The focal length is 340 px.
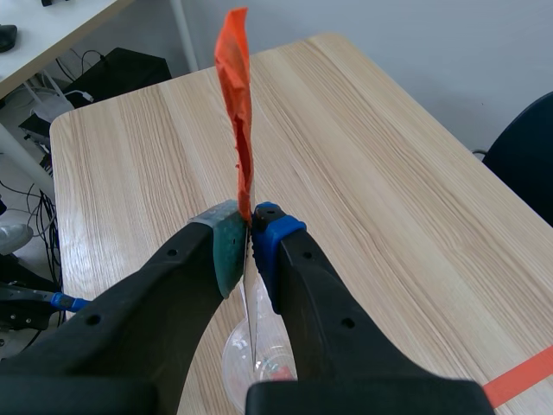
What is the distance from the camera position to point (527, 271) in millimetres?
410

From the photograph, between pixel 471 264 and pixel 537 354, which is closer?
pixel 537 354

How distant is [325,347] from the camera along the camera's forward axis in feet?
0.200

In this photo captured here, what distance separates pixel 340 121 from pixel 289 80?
0.468 feet

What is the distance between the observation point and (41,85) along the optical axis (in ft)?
5.301

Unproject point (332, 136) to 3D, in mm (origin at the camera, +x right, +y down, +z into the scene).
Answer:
(82, -113, 553)

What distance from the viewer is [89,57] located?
1.275 metres

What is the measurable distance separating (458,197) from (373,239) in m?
0.144

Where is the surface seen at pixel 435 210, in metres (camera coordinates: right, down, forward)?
(0.211, 0.007, 0.465)

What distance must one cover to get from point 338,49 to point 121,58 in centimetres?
83.9

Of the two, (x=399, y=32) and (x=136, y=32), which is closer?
(x=399, y=32)

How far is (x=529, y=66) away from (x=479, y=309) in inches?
27.88

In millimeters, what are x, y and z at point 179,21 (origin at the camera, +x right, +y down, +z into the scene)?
(-340, -612, 1110)

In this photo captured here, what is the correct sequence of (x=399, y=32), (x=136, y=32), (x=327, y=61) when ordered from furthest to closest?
(x=136, y=32) → (x=399, y=32) → (x=327, y=61)

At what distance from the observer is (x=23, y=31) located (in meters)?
0.790

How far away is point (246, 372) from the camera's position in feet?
1.089

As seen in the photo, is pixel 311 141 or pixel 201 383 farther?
pixel 311 141

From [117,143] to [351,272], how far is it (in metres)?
0.430

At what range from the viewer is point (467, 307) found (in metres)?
0.390

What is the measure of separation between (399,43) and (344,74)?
38.5 centimetres

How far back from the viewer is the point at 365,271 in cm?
42.0

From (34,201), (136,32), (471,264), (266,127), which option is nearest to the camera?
(471,264)

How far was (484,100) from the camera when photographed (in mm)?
907
